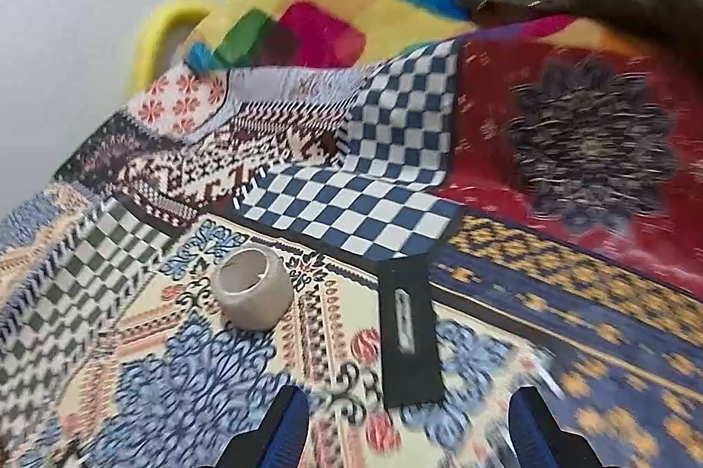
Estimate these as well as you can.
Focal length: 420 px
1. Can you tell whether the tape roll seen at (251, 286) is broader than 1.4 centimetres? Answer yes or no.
Yes
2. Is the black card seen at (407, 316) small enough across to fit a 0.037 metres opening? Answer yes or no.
Yes
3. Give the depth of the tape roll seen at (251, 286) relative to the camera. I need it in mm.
I'd say 191 millimetres.
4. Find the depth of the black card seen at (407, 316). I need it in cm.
It's roughly 18.5 centimetres from the lens.
